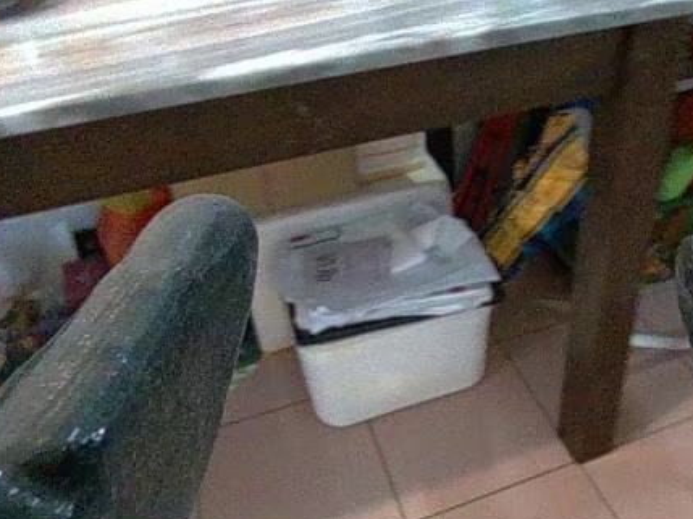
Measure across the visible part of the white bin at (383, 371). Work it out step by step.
Actual size ≈ 28.6 cm
Edges: (309, 387), (485, 351)
Size in the image = √((485 − 309)² + (387 − 351)²) = 180 px
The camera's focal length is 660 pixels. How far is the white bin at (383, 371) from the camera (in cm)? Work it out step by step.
Depth = focal length × actual size ÷ size in the image = 660 × 28.6 ÷ 180 = 104.9 cm
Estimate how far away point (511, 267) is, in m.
1.184
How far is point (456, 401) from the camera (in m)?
1.093
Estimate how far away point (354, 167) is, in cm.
112.2
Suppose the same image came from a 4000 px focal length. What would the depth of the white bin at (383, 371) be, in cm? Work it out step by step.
Depth = focal length × actual size ÷ size in the image = 4000 × 28.6 ÷ 180 = 635.6 cm
